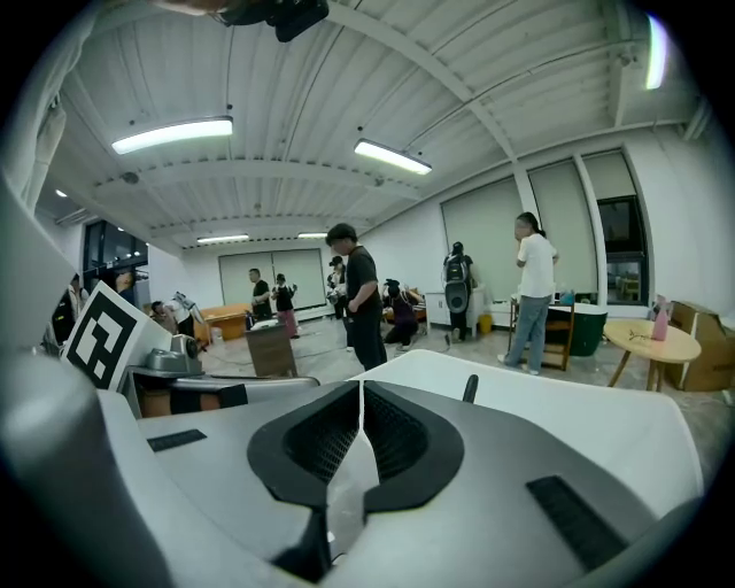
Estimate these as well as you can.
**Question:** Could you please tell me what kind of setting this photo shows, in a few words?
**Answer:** A large indoor workspace

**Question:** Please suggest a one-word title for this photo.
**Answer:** Workshop

**Question:** Depth estimate for the point at (467, 387), please. Use metres.
**Answer:** 0.30 metres

**Question:** What's the extra depth of the spot at (298, 254) beyond the spot at (432, 195) in metres?
**Answer:** 1.93 metres

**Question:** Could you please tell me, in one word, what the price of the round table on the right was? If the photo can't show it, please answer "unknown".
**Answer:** Unknown

**Question:** Depth-wise, the spot at (418, 281) or the spot at (462, 175): which comes first?
**Answer:** the spot at (462, 175)

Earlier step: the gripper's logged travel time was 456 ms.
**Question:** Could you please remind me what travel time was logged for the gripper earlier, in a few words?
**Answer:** It was 456 ms

